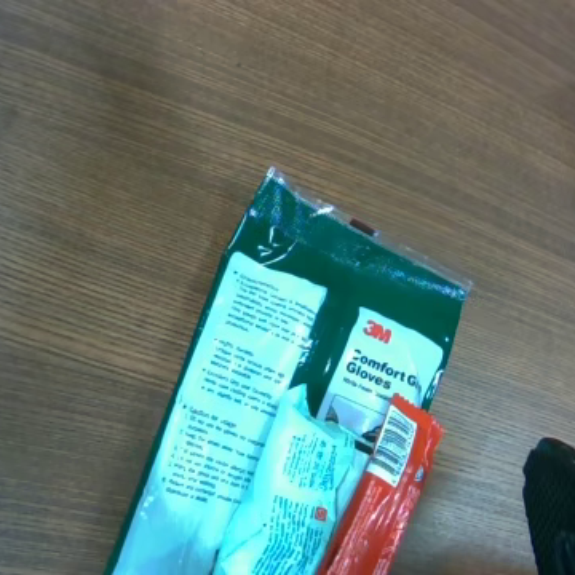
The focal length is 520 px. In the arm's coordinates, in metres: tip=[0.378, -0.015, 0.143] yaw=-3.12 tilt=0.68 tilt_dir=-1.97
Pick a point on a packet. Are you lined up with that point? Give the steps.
Packet: at (329, 313)
Where the gripper would land if lowered straight down: (146, 410)
Error right in the picture ≈ 0.087 m
Error up in the picture ≈ 0.047 m
Picture right, in the arm's axes = (cos(yaw), sin(yaw)) = (cos(-3.12), sin(-3.12)) = (-1.000, -0.022)
Picture up, in the arm's axes = (-sin(yaw), cos(yaw)) = (0.022, -1.000)
Move = error right × picture right + error up × picture up = 0.087 × (-1.000, -0.022) + 0.047 × (0.022, -1.000) = (-0.086, -0.049) m
New position = tip + move = (0.378, -0.015) + (-0.086, -0.049) = (0.292, -0.064) m
Distance to move = √((-0.086)² + (-0.049)²) = 0.099 m
Lined up (within 0.02 m)? 0.099 ≥ 0.02, so no
